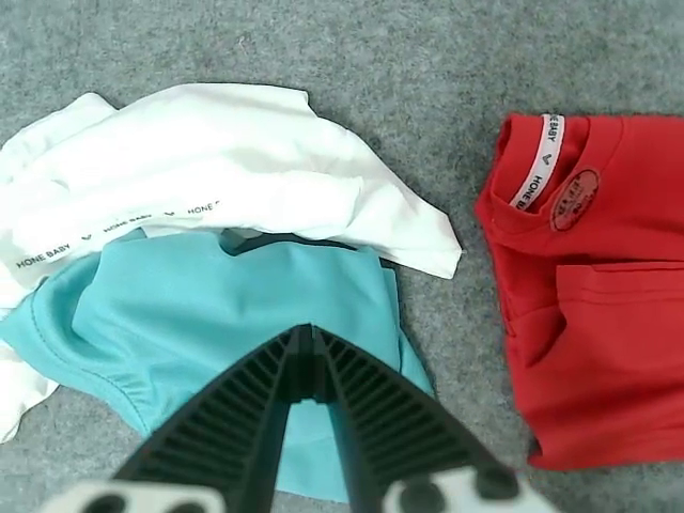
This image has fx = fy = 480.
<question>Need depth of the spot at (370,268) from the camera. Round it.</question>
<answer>about 25 centimeters</answer>
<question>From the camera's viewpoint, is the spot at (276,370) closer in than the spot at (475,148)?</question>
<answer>yes</answer>
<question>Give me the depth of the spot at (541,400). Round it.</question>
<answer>about 25 centimeters</answer>
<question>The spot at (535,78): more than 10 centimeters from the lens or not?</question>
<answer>yes</answer>
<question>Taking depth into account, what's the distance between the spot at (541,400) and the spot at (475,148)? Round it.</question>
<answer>about 14 centimeters</answer>
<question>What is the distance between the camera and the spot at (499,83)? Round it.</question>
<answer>about 27 centimeters</answer>
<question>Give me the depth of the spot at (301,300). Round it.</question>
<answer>about 23 centimeters</answer>
